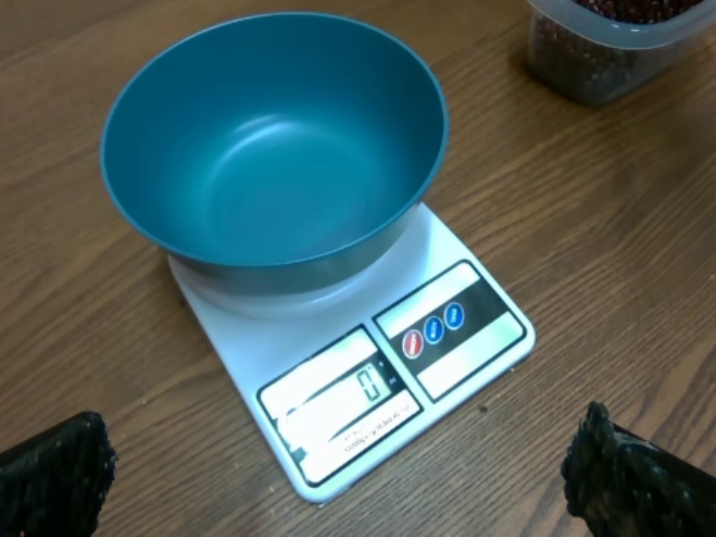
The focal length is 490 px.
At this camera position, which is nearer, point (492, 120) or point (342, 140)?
point (342, 140)

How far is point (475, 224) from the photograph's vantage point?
0.324 m

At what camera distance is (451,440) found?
0.832ft

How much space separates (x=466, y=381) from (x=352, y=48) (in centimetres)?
19.4

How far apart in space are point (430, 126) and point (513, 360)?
0.131 m

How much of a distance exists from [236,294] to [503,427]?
0.156 metres

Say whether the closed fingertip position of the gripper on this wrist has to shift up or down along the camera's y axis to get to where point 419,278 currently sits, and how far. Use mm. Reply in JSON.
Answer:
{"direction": "up", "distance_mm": 28}

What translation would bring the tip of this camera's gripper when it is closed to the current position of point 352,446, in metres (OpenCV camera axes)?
(0.000, 0.054, 0.143)

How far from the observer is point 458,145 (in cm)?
36.1

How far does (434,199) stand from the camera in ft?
1.100

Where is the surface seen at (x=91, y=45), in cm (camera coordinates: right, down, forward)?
(-24.5, -20.5, 43.8)

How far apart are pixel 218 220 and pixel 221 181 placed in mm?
28

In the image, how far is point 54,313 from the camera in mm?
297

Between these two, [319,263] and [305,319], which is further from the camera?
[305,319]

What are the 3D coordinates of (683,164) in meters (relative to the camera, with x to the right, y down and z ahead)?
(0.232, -0.074, 0.346)

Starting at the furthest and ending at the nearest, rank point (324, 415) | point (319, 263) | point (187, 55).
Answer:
1. point (187, 55)
2. point (324, 415)
3. point (319, 263)

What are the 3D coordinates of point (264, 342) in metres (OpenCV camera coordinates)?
(-0.050, 0.040, 0.260)

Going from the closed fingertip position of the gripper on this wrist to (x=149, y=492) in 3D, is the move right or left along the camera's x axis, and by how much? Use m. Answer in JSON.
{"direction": "left", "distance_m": 0.103}

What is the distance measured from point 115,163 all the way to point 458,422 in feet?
0.713

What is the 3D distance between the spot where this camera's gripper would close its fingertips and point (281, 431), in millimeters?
156

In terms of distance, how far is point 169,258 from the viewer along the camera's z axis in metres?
0.288

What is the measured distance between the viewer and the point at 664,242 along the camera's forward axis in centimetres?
31.3

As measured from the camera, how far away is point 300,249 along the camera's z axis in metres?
0.278

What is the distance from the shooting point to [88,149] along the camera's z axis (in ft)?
1.213

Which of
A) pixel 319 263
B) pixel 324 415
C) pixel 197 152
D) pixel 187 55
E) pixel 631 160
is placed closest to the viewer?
pixel 319 263

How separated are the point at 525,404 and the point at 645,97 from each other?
0.904 feet

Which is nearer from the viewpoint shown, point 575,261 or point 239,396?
point 239,396
